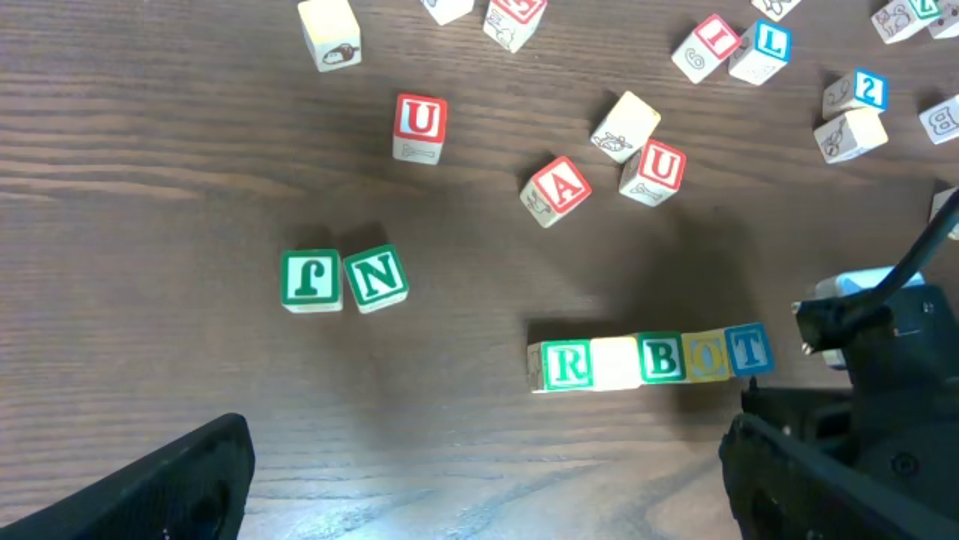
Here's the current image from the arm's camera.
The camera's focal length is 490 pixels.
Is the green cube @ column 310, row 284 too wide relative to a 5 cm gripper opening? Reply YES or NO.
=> NO
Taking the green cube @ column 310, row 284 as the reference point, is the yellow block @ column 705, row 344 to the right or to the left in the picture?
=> right
